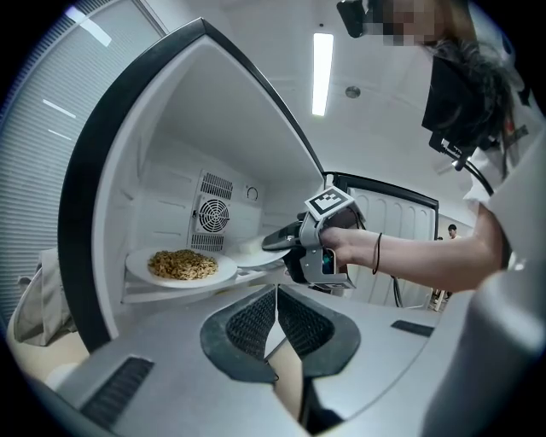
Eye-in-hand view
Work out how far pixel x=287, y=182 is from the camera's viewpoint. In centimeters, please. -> About 38.3 cm
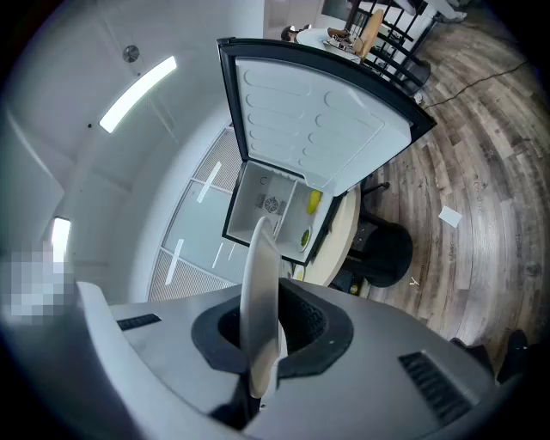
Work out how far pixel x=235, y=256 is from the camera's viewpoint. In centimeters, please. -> About 157.1 cm
